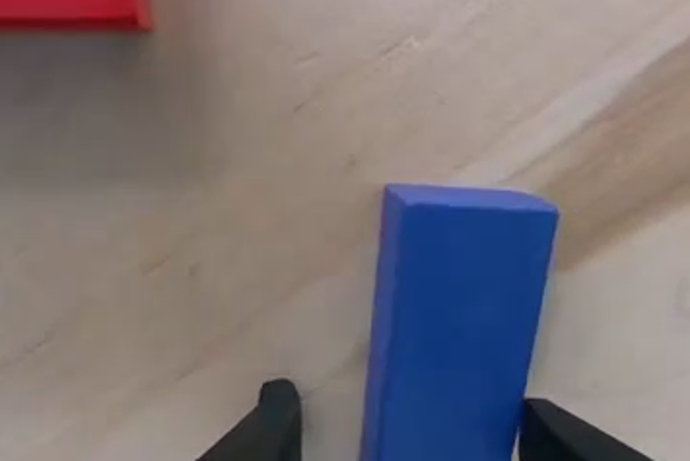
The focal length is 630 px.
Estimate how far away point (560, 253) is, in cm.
10.8
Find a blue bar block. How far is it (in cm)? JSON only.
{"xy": [467, 236], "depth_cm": 9.0}
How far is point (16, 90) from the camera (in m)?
0.08
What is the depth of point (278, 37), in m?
0.09
